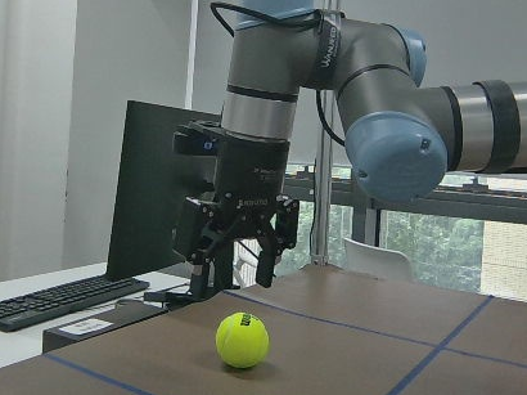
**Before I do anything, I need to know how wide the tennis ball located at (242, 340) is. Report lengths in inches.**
2.6 in

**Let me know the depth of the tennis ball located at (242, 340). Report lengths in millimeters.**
740 mm

